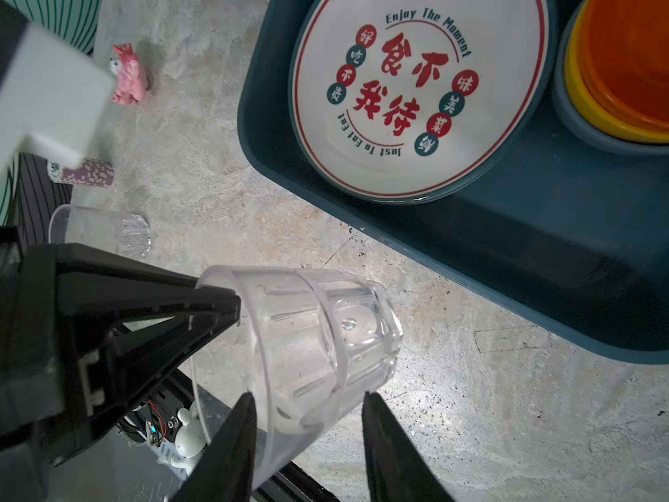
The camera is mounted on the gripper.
Query: Should a stitched panorama frame go on the left or right edge to reveal more space on the pink figurine's side of the gripper?
Result: left
Query: Panning which way, left or right, would bring the pink figurine through the centre of the view before it exits?
Result: left
Query: To slip past the orange bowl at (x=638, y=44) without contact, should the gripper travel along the right or left part of the frame?
Result: left
